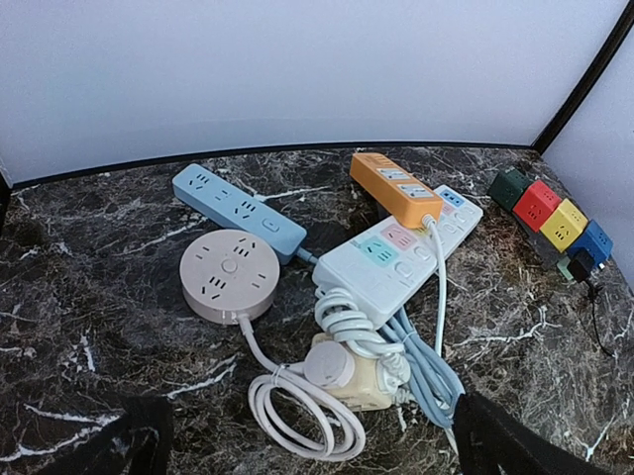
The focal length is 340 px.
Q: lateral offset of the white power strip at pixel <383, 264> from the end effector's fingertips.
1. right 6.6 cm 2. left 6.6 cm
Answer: 1
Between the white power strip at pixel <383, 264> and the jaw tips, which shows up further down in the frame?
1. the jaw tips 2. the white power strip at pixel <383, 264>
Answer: 1
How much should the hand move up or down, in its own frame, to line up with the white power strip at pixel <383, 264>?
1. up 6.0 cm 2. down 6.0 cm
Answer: 2
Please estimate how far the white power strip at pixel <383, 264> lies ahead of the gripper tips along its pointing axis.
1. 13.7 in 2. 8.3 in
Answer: 2
